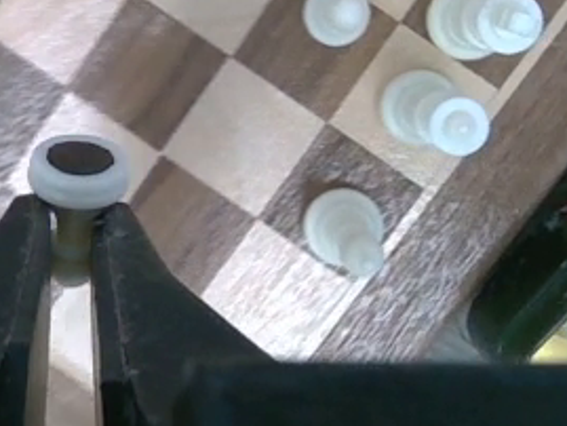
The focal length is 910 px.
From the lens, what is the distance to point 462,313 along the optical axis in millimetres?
277

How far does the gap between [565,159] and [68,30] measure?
0.129 m

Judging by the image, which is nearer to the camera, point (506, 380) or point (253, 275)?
point (506, 380)

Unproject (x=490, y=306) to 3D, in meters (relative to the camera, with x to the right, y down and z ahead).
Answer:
(0.050, 0.023, 0.250)

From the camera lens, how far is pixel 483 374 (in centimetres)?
3.7

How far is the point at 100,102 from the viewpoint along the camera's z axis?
9.11 inches

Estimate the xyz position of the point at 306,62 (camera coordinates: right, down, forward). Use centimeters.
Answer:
(0.5, -3.8, 23.5)

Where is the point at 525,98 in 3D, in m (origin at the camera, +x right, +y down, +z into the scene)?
(0.058, -0.029, 0.242)

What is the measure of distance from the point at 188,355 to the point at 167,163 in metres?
0.156

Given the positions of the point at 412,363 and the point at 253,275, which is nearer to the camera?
the point at 412,363

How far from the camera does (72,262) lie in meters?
0.110

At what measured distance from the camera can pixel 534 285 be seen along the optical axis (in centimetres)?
23.6

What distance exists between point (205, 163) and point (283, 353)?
5.5 cm

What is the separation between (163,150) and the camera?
23.6 centimetres

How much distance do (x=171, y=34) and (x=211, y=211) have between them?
47mm

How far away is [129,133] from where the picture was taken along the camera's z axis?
23.4 centimetres

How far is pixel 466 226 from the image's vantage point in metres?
0.248

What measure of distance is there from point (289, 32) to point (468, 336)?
0.312 ft

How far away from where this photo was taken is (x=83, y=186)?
0.435ft

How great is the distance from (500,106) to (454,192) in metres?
0.024
